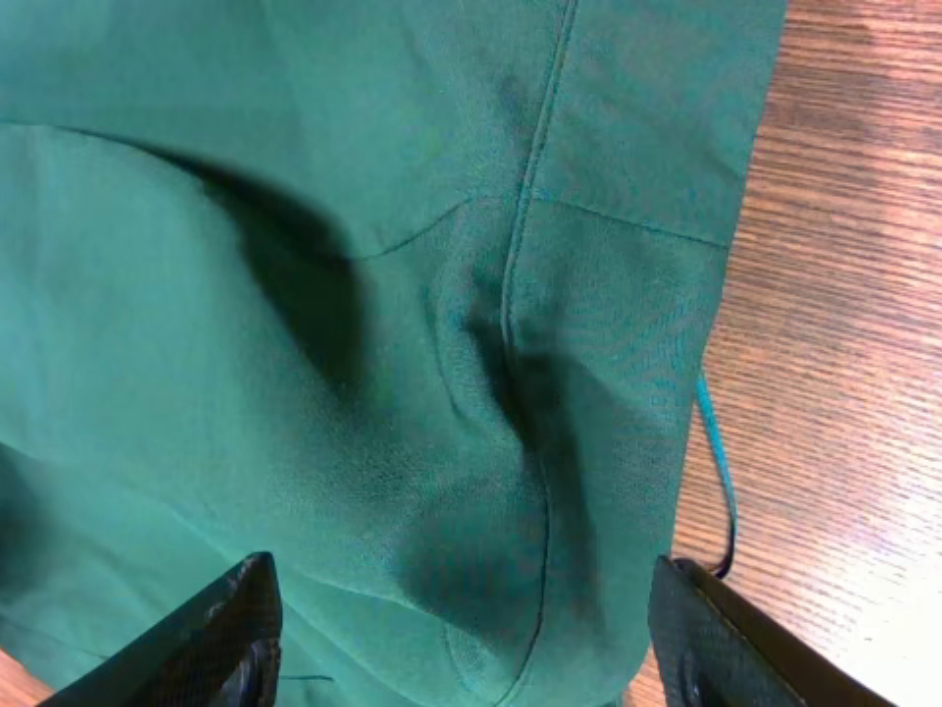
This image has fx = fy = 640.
Operator: Vertical offset of the green fabric seen at (293, 246) w.r.t. gripper axis, gripper frame.
Robot: Up by 17 millimetres
Operator: Tell me if the green fabric seen at (293, 246) is further right than the fingers.
Robot: No
